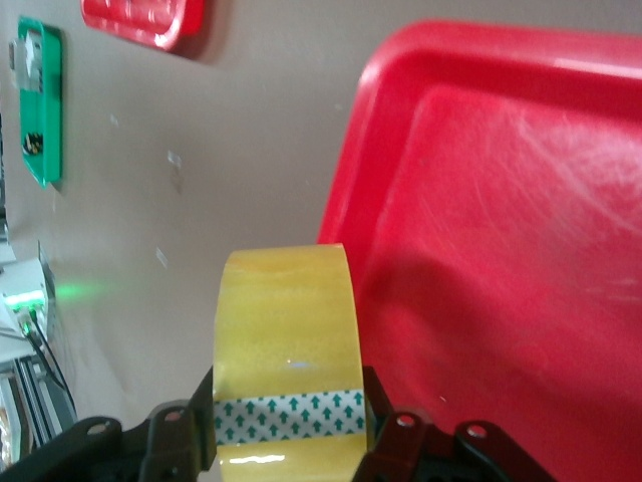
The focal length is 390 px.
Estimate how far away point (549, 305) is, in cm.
18.2
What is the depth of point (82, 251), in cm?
76.5
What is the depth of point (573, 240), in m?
0.17
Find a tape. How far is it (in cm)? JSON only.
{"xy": [288, 382], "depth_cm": 12.5}
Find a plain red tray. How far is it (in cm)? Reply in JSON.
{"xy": [485, 210], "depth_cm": 20.0}
